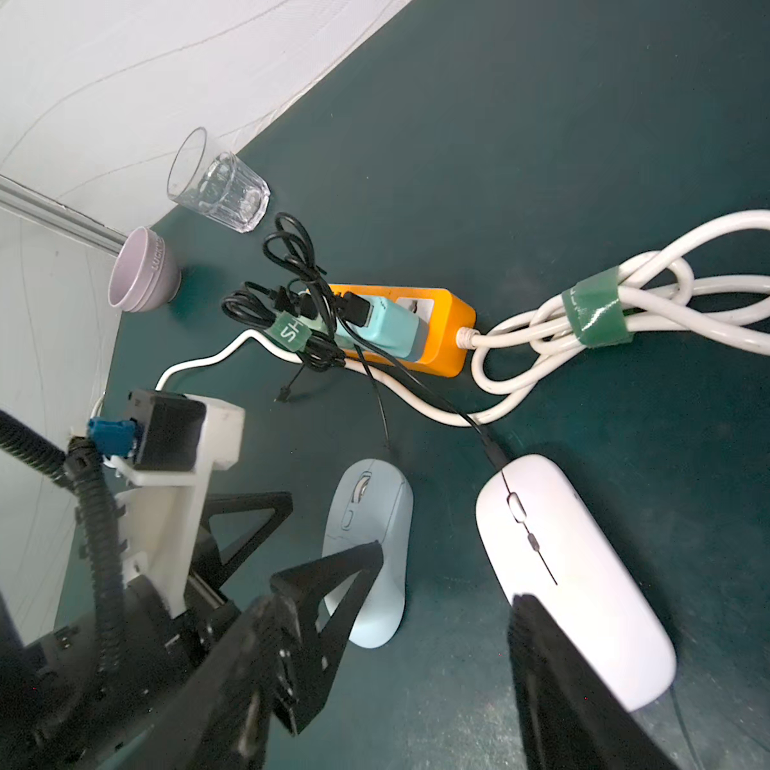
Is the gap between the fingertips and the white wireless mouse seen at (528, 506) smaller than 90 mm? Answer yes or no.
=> No
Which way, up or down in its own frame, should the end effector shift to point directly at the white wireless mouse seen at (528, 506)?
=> Down
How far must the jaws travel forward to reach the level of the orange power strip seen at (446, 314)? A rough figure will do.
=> 20 cm
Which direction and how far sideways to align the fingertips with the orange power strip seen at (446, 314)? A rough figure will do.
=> 4 cm right
